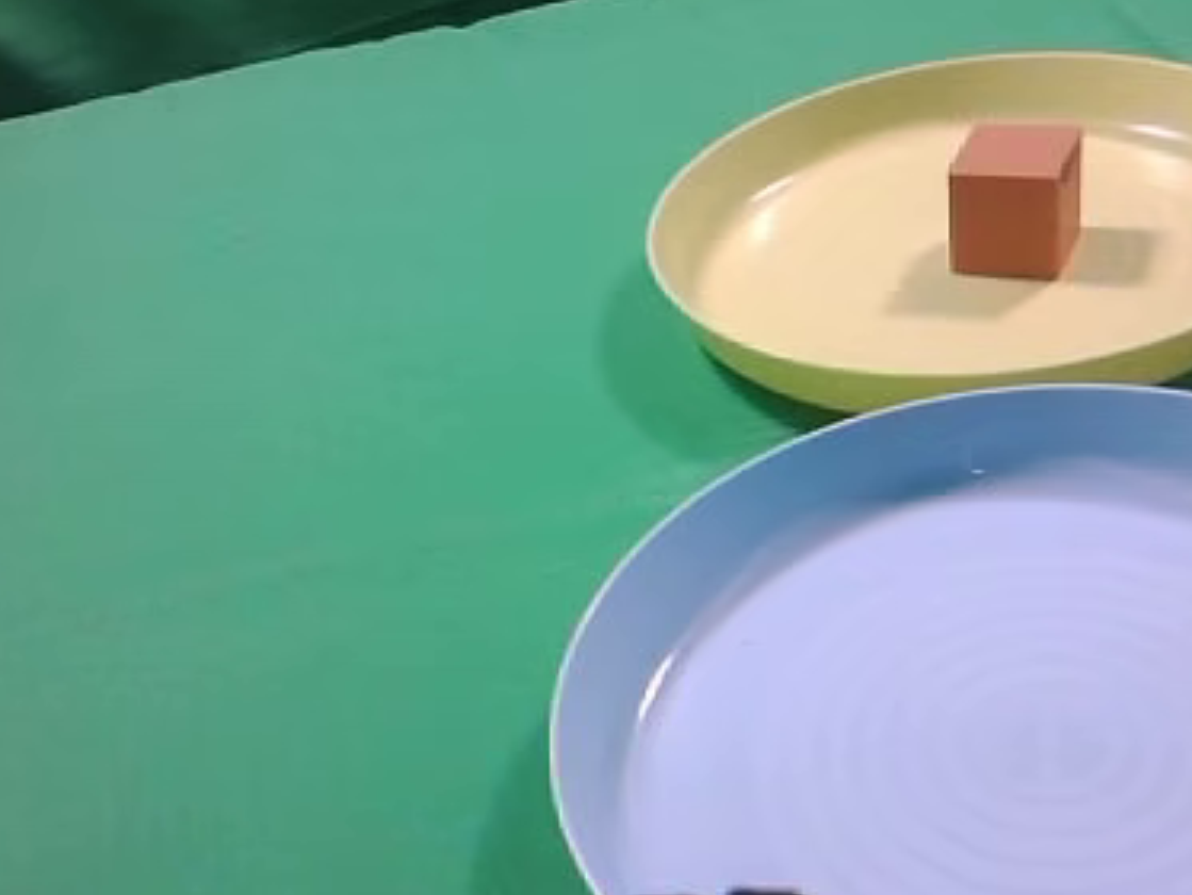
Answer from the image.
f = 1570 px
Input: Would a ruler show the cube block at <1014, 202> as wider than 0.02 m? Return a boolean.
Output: true
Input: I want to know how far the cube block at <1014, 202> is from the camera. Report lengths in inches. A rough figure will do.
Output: 18 in
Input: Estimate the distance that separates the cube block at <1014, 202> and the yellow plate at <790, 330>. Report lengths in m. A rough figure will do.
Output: 0.07 m
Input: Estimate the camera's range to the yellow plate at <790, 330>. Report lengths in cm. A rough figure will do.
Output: 46 cm
